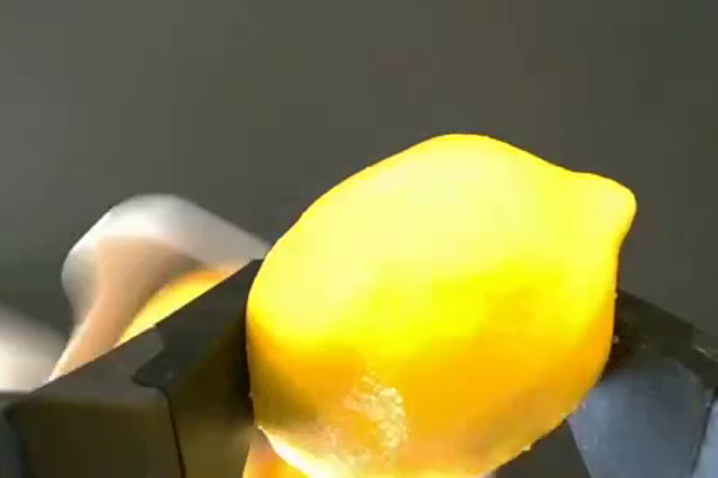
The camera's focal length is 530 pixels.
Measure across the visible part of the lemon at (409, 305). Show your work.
Real span ~ 5.3 cm
Opposite edges: (248, 303), (613, 309)
Span in the image = sqrt((613 - 248)**2 + (309 - 303)**2) = 365 px
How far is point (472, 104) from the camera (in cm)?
25.3
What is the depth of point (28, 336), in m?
0.25
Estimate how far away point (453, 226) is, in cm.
7.3
